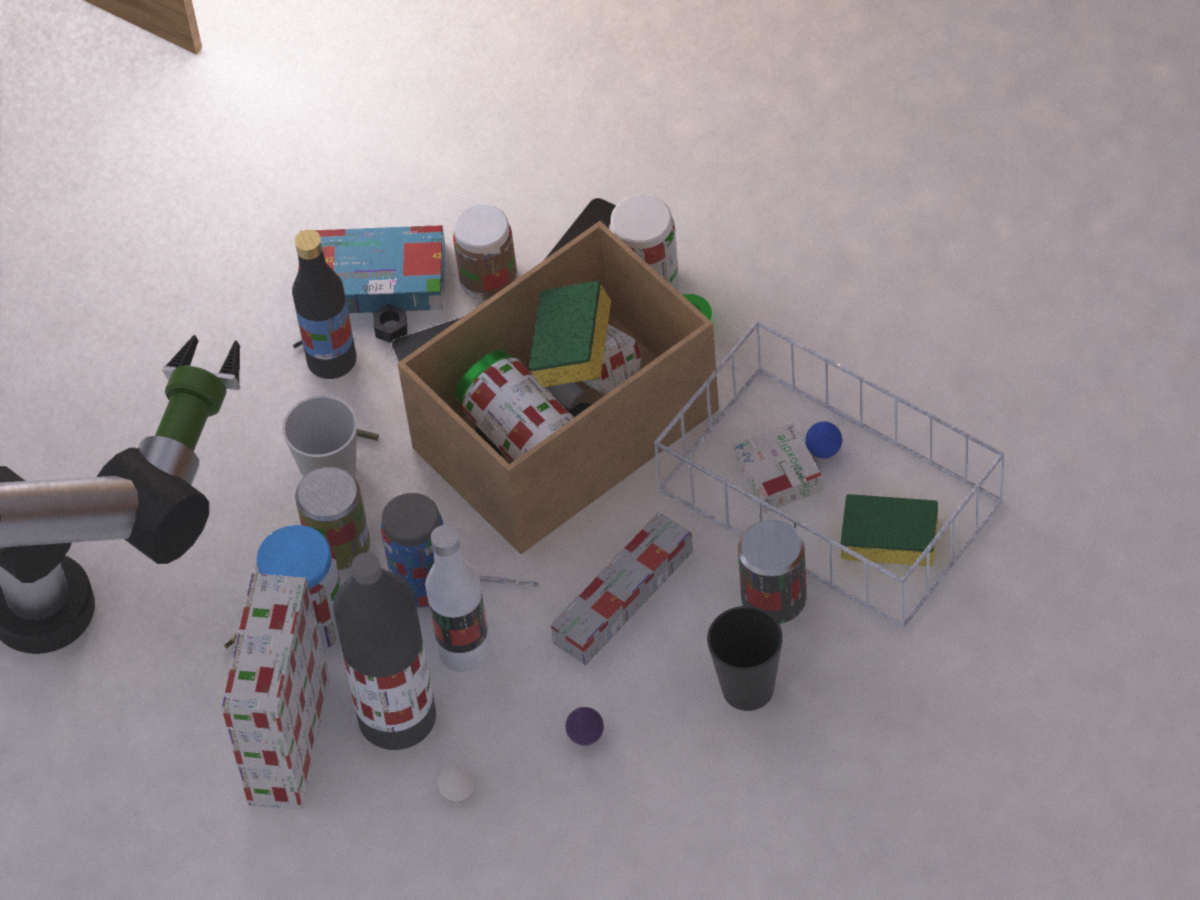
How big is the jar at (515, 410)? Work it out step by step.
Actual span ≈ 12.2 cm
Opposite edges: (472, 365), (542, 439)
Span in pixels = √((542 − 472)² + (439 − 365)²) = 102 px
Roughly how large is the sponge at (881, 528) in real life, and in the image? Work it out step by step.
Actual span ≈ 10.7 cm
Opposite edges: (842, 526), (936, 533)
Span in pixels = √((936 − 842)² + (533 − 526)²) = 94 px
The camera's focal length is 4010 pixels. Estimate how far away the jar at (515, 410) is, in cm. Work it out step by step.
Distance from the camera = focal length × actual span ÷ span in pixels = 4010 × 12.2 ÷ 102 = 479.6 cm
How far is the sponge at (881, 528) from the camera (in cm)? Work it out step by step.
Distance from the camera = focal length × actual span ÷ span in pixels = 4010 × 10.7 ÷ 94 = 456.5 cm
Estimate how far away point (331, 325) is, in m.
4.66
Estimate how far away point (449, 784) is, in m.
4.38
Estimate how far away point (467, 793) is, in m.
4.39
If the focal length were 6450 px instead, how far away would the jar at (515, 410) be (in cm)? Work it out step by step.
Distance from the camera = focal length × actual span ÷ span in pixels = 6450 × 12.2 ÷ 102 = 771.5 cm
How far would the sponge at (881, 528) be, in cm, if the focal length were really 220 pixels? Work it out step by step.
Distance from the camera = focal length × actual span ÷ span in pixels = 220 × 10.7 ÷ 94 = 25.0 cm
